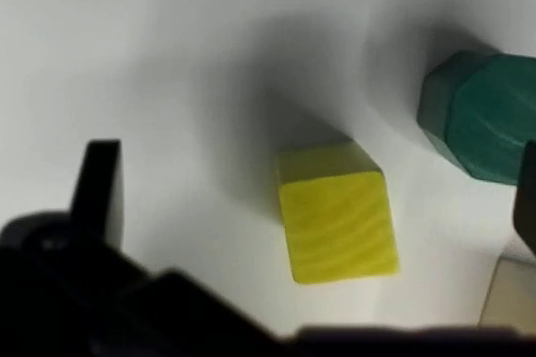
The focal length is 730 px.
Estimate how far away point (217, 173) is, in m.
0.264
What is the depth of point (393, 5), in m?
0.254
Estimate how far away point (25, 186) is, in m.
0.272
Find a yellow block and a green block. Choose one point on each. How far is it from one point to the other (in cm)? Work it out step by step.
Yellow block: at (335, 205), depth: about 21.1 cm
Green block: at (499, 103), depth: about 21.1 cm
Offset across the image: about 5.6 cm
Depth offset = 21.1 - 21.1 = 0.0 cm
Distance = sqrt(offset across the image^2 + depth offset^2) = sqrt(5.6^2 + 0.0^2) = 5.6 cm
